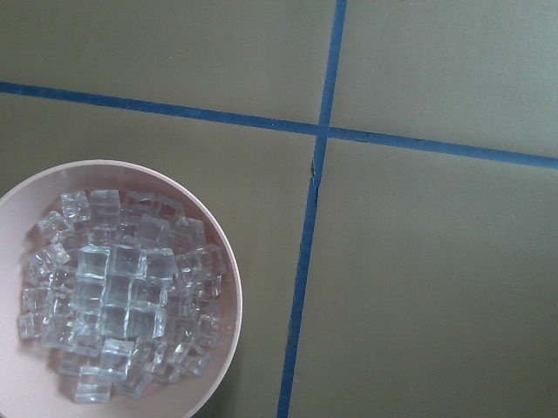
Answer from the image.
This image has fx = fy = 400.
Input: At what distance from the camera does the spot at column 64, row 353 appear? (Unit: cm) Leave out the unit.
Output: 33.0
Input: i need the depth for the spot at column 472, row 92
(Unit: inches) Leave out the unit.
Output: 15.0
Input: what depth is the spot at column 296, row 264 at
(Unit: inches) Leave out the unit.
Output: 14.8
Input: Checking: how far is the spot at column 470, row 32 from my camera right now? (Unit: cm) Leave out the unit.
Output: 38.3
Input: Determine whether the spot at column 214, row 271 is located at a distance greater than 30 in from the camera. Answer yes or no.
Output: No
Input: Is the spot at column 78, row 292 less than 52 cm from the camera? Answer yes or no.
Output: Yes
